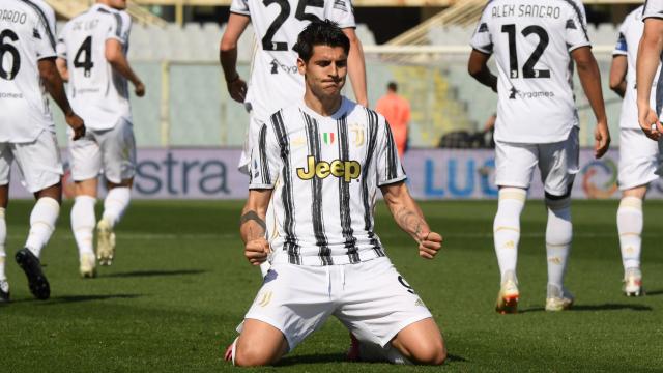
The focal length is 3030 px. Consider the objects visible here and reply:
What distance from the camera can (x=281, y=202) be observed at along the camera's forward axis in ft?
40.8

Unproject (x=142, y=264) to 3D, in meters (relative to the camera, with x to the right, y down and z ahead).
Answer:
(-1.51, 0.62, 24.16)

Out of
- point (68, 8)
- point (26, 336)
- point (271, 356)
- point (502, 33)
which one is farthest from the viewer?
point (68, 8)

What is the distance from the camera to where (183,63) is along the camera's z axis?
181ft

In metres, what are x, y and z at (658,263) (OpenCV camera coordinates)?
(2.63, 0.62, 24.36)

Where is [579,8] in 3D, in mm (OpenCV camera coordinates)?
(1366, -978, 16672)

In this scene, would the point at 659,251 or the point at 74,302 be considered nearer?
the point at 74,302

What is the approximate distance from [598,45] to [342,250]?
49298 mm

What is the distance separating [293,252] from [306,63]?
81 cm

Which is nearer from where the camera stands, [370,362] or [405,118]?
[370,362]

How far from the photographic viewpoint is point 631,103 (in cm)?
1903

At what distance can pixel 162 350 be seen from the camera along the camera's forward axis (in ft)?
43.8

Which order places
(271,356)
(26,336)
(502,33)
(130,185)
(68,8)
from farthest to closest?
(68,8) > (130,185) > (502,33) > (26,336) > (271,356)

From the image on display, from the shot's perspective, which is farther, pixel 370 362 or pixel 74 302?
pixel 74 302

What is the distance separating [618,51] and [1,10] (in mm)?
4067

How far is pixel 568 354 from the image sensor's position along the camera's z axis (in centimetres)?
1320

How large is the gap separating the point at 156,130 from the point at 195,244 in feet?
82.7

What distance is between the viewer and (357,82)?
15094 millimetres

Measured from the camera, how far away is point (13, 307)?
17156 mm

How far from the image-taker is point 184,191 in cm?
4853

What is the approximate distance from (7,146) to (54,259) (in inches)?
276

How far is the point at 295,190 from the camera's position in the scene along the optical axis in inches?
488

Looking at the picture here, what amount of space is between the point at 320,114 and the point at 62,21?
62.1 m
